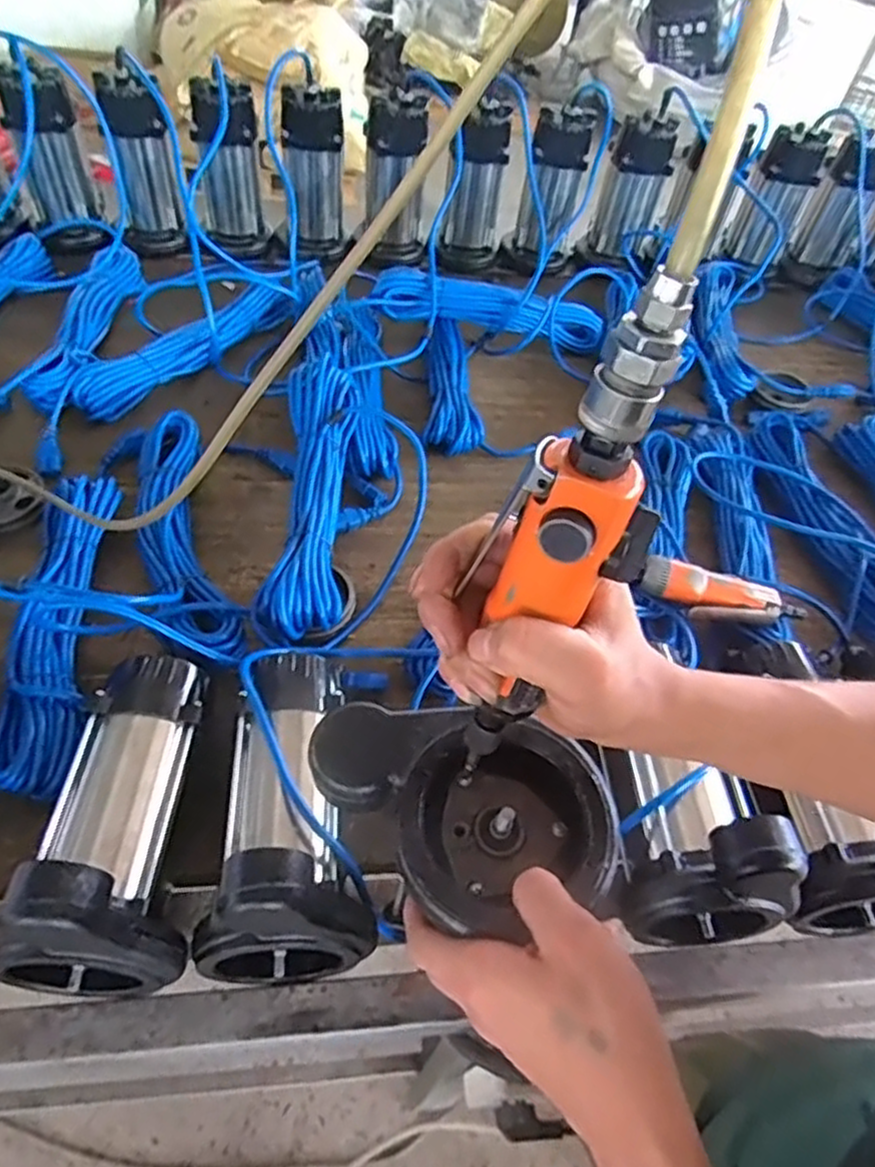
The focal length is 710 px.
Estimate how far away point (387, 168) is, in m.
1.082
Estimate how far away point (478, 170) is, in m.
1.104
